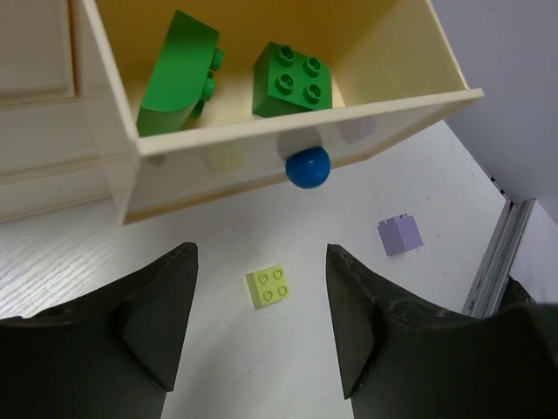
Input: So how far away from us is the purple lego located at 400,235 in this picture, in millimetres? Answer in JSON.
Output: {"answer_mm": 399}
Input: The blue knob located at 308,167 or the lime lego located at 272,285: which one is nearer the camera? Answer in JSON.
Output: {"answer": "blue knob"}
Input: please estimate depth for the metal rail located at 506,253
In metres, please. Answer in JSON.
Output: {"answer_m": 0.536}
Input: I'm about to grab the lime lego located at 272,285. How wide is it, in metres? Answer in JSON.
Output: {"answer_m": 0.035}
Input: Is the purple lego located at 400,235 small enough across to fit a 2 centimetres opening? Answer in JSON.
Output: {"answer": false}
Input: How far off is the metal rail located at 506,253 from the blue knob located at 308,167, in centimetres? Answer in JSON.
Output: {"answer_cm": 54.2}
